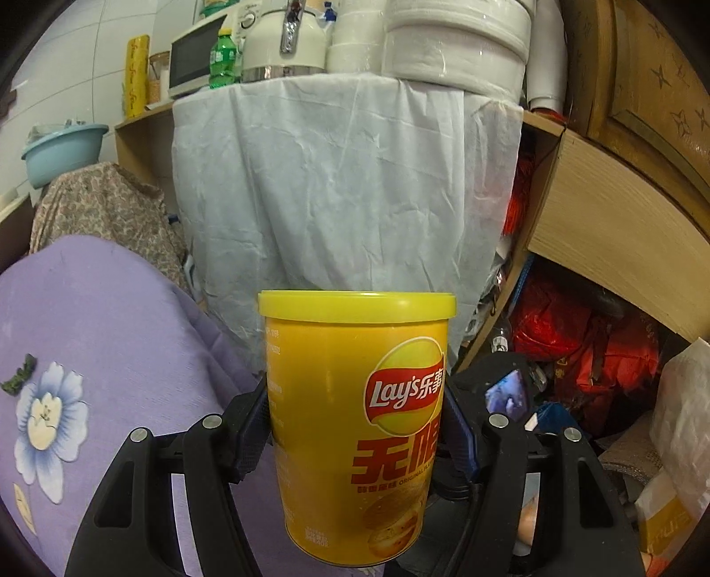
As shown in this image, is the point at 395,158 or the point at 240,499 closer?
the point at 240,499

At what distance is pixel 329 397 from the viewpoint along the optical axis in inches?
2.76

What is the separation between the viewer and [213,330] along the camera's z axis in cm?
34.0

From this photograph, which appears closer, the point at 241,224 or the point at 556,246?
the point at 556,246

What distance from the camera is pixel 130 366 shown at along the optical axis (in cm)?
15.7

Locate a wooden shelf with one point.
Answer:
[621, 213]

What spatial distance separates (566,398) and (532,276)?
1.028 ft

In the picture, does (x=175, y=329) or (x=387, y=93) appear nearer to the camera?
(x=175, y=329)

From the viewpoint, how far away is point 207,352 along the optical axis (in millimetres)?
204

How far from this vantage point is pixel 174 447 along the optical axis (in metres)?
0.064

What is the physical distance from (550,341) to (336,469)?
53.7 cm

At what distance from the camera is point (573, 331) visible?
16.77 inches

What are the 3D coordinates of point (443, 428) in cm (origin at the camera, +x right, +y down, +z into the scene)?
(3.2, 4.8, 8.9)

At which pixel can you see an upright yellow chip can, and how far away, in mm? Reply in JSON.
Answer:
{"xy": [355, 426], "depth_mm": 69}

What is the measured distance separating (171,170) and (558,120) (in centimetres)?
125.7

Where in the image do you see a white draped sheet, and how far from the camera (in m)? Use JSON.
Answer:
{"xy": [346, 187], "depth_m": 0.372}

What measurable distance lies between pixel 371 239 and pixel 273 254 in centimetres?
25.5

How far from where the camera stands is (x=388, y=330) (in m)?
0.071

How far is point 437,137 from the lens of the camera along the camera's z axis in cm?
29.0

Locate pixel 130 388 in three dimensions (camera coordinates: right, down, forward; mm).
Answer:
(-170, 68, 144)
